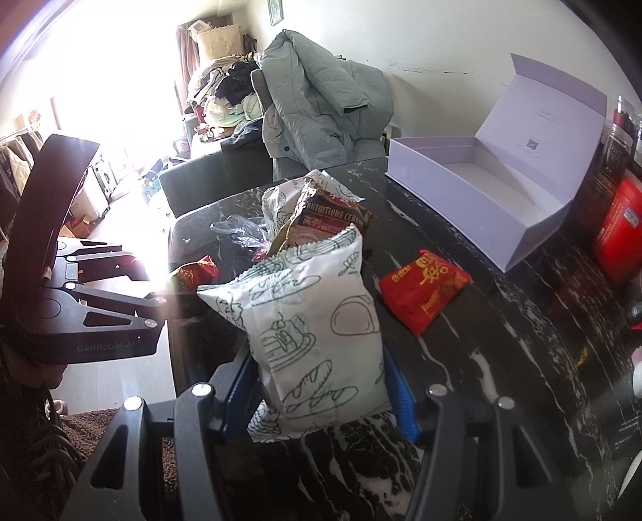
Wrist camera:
What is the depth value of point (417, 237)? Give it in mm. Roughly is fine. Answer in JSON.
Answer: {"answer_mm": 244}
How far back from the lens is point (418, 198)? Give it in mm. Roughly is fine. Answer in JSON.
Answer: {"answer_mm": 294}
the depth at point (437, 201)? Give it in mm. Roughly is fine. Answer in JSON.
Answer: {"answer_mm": 264}
If I'm looking through this camera, how far away is point (419, 99)? Give it in mm. Roughly is fine. Answer in JSON.
Answer: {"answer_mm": 648}
How far off is point (390, 350) from whoever took this picture? Give it in mm. Roughly is fine. Answer in JSON.
Answer: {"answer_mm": 97}
Tell me the distance from the camera to point (391, 156). Give it in mm. Roughly is fine. Answer in JSON.
Answer: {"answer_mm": 309}
How far off is point (418, 198) from point (437, 201)? Give it in mm. Roughly is fine. Answer in JSON.
Answer: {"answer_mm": 35}
Would point (508, 242) be more than 300 millimeters from the camera in this shot? Answer in JSON.
Answer: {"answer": false}
